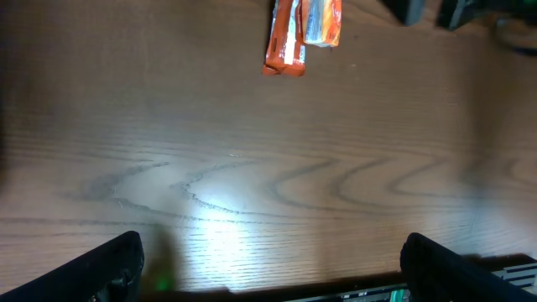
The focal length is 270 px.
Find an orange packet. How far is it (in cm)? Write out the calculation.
Position in the image: (317, 33)
Edges: (302, 23), (341, 23)
Apparent span = 341 − 302 = 39 px
True span ≈ 4.2 cm
Distance = focal length × true span ÷ apparent span = 270 × 4.2 ÷ 39 = 29.1 cm
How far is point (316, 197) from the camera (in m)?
0.392
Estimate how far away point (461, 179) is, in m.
0.450
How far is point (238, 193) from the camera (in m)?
0.362
